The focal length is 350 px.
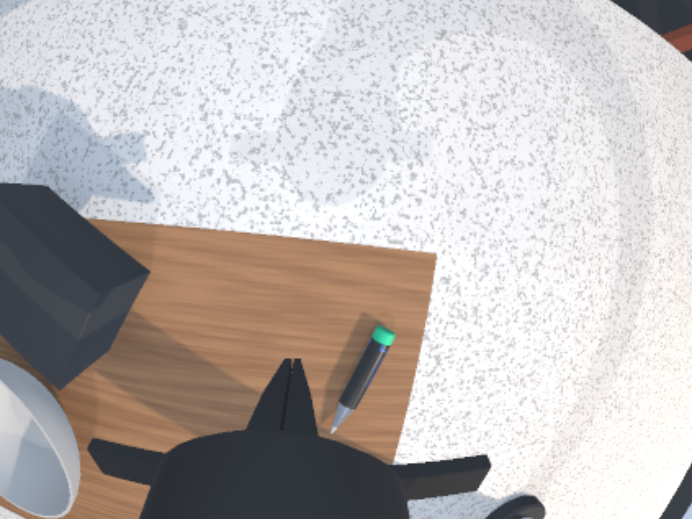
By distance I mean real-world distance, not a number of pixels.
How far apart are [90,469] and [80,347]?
0.626 ft

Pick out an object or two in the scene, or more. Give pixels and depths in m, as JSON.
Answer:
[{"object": "box", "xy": [46, 279], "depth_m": 0.140}, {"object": "marker", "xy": [363, 374], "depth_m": 0.235}, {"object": "bowl", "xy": [12, 433], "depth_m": 0.202}]

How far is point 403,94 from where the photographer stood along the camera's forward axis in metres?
0.228

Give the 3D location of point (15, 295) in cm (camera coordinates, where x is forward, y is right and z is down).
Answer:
(13.7, -19.0, 2.1)

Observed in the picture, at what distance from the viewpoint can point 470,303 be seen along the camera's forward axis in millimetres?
256

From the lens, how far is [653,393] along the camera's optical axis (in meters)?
0.325

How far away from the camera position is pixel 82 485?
23.0 cm

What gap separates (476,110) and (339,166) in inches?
4.58

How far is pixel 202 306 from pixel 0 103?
0.267 metres

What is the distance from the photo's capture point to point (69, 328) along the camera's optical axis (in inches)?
5.74

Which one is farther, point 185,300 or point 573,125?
point 573,125

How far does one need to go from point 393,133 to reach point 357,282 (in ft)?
0.349

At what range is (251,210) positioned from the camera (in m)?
0.224

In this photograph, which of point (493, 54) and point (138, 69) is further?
point (493, 54)

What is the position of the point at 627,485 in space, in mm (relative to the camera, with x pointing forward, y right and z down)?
(355, 467, 360)

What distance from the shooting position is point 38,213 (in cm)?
15.6

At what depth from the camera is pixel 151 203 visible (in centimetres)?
21.3
